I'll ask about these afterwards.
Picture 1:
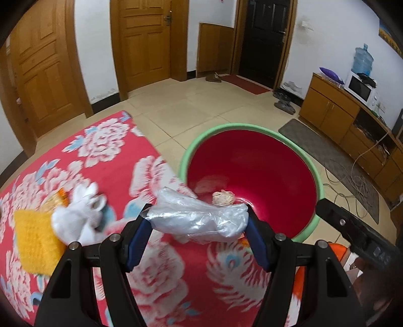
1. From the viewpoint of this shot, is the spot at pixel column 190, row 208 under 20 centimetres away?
Yes.
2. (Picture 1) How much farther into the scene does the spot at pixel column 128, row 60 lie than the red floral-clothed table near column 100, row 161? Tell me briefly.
Close to 119.6 centimetres.
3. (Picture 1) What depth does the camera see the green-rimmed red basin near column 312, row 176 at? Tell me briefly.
Roughly 22.3 centimetres from the viewpoint.
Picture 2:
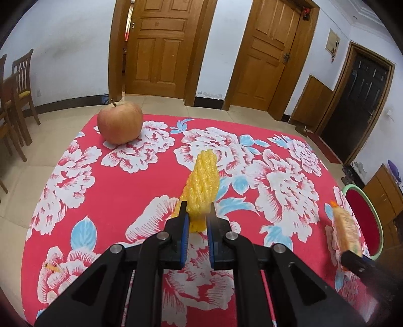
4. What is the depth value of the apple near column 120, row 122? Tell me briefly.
About 18.0 centimetres from the camera.
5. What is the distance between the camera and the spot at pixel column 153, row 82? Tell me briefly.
Close to 163.2 centimetres.
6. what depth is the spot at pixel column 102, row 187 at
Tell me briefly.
Around 15.5 centimetres.
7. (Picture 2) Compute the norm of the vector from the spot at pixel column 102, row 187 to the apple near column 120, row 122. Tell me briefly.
roughly 8.7 centimetres
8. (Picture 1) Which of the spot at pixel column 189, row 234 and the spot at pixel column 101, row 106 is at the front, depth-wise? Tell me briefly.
the spot at pixel column 189, row 234
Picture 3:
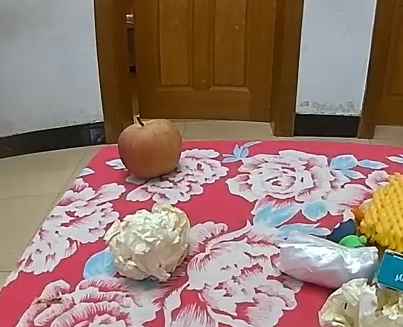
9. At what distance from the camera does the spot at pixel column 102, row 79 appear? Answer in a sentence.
It's 188.5 centimetres away.
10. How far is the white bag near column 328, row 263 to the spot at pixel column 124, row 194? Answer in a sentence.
The distance is about 23.7 centimetres.
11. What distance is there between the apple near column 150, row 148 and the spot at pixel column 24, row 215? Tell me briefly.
Somewhere around 128.8 centimetres.
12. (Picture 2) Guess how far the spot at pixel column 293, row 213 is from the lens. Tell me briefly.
Roughly 18.0 centimetres from the viewpoint.
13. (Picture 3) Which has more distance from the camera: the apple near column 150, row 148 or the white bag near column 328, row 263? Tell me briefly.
Probably the apple.
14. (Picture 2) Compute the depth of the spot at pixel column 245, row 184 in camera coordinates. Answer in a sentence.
Its depth is about 20.4 centimetres.
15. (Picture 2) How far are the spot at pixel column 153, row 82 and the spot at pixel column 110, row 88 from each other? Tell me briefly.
About 53.9 centimetres apart.
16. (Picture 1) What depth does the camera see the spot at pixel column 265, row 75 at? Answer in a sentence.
It's roughly 199.9 centimetres from the lens.
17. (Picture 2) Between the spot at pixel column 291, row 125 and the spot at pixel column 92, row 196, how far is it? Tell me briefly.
Around 258.1 centimetres.
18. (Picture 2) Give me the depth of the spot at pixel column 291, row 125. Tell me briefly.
Close to 207.5 centimetres.
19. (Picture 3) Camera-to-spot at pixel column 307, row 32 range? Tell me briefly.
Maybe 172.6 centimetres.
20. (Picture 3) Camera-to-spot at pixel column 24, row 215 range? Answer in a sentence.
I'd estimate 146.8 centimetres.
